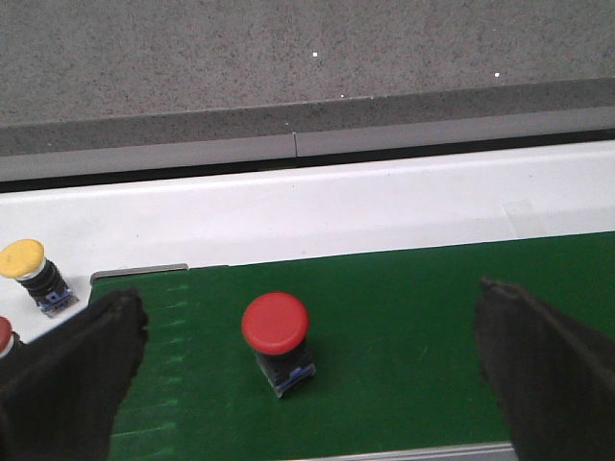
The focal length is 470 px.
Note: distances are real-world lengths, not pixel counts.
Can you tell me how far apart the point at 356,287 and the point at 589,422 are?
0.297 metres

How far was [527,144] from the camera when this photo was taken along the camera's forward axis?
54.6 centimetres

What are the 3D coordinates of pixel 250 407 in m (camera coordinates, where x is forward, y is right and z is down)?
(0.312, -0.038, 0.131)

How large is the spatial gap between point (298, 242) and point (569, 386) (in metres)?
0.406

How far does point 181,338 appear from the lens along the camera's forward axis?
345 mm

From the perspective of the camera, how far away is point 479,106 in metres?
0.483

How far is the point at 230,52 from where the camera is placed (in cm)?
52.7

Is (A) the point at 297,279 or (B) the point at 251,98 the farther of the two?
(B) the point at 251,98

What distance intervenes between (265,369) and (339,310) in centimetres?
7.8

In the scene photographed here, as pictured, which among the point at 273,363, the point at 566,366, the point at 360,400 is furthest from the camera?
the point at 360,400

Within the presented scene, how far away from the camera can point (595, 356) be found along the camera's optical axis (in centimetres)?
6.9

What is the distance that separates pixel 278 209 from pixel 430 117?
18.6 centimetres

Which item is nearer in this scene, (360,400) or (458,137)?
(360,400)

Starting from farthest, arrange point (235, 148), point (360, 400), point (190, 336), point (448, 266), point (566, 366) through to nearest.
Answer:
point (235, 148), point (448, 266), point (190, 336), point (360, 400), point (566, 366)

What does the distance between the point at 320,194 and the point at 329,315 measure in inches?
7.45

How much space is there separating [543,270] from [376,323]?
0.136 metres

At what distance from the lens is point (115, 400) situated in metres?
0.087

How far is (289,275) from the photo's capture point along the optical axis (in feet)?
1.224

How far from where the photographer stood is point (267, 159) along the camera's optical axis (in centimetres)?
54.3

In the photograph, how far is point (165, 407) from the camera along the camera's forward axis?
31.6 centimetres

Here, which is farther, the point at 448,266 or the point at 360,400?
the point at 448,266

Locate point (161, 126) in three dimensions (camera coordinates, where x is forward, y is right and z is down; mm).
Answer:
(478, -148, -84)

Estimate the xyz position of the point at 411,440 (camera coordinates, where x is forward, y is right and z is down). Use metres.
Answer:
(0.294, 0.064, 0.143)
